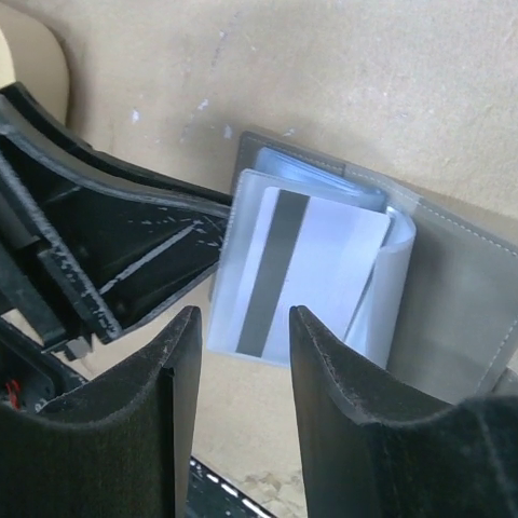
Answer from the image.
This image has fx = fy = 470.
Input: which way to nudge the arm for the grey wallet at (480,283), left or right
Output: right
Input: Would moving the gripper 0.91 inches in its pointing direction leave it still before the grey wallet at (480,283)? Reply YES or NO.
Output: YES.
